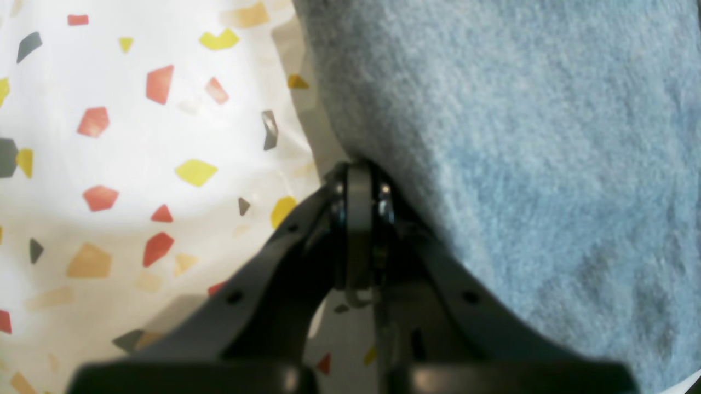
The depth of the spot at pixel <209, 142> is 4.8 inches.
The spot at pixel <329, 224> appears at a camera distance of 3.7 inches.
The spot at pixel <173, 217> sits 4.7 inches from the camera.
The spot at pixel <270, 148> appears at a camera distance of 5.1 inches.
The distance of the spot at pixel <442, 313> from the spot at pixel <270, 148> is about 3.8 inches.
The distance between the camera and the spot at pixel <308, 227> comes out to 3.5 inches.
The distance between the camera and the spot at pixel <442, 313> comes out to 2.5 inches.
In camera coordinates, the spot at pixel <340, 229> has a depth of 3.8 inches.
